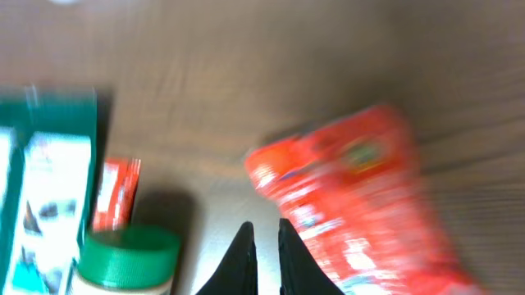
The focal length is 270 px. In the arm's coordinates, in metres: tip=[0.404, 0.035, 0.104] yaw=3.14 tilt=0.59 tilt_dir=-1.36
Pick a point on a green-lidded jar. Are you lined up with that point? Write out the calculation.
Green-lidded jar: pixel (128, 255)
Spot straight below the gripper: (282, 212)
Offset right in the image ≈ -0.092 m
Offset up in the image ≈ -0.022 m
Image right, in the arm's axes = (cos(yaw), sin(yaw)) = (cos(3.14), sin(3.14)) = (-1.000, 0.002)
Image up, in the arm's axes = (-sin(yaw), cos(yaw)) = (-0.002, -1.000)
Move = offset right * image right + offset up * image up = -0.092 * (-1.000, 0.002) + (-0.022) * (-0.002, -1.000) = (0.092, 0.022) m
Target = tip + move = (0.404, 0.035) + (0.092, 0.022) = (0.496, 0.057) m
Length of the move = sqrt(0.092^2 + 0.022^2) = 0.095 m
Lined up (within 0.02 m)? 0.095 >= 0.02, so no
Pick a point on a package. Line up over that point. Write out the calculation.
Package: pixel (116, 199)
Spot straight below the gripper: (282, 212)
Offset right in the image ≈ -0.139 m
Offset up in the image ≈ 0.010 m
Image right, in the arm's axes = (cos(yaw), sin(yaw)) = (cos(3.14), sin(3.14)) = (-1.000, 0.002)
Image up, in the arm's axes = (-sin(yaw), cos(yaw)) = (-0.002, -1.000)
Move = offset right * image right + offset up * image up = -0.139 * (-1.000, 0.002) + 0.010 * (-0.002, -1.000) = (0.139, -0.010) m
Target = tip + move = (0.404, 0.035) + (0.139, -0.010) = (0.543, 0.025) m
Length of the move = sqrt(0.139^2 + (-0.010)^2) = 0.139 m
Lined up before moving (within 0.02 m)? 0.139 >= 0.02, so no
